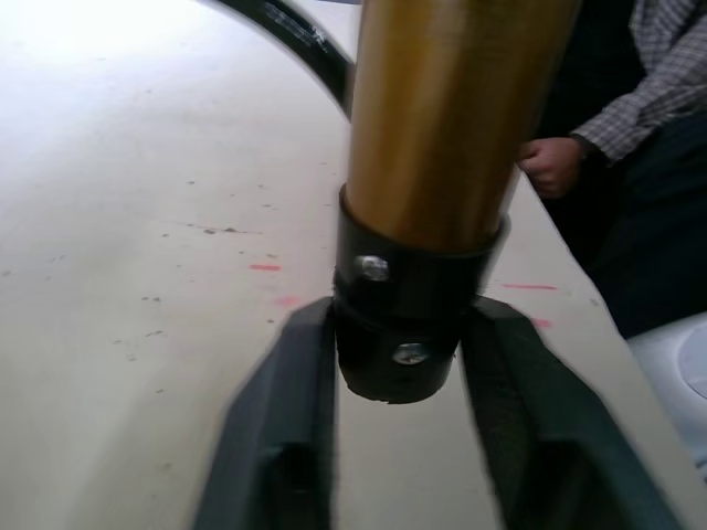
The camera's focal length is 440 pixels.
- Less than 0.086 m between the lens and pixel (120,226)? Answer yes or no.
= no
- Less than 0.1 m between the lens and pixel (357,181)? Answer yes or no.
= yes
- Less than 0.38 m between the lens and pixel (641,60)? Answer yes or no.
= no
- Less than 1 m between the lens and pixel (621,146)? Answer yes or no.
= yes
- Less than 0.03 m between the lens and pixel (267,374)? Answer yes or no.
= no
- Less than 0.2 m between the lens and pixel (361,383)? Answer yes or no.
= yes
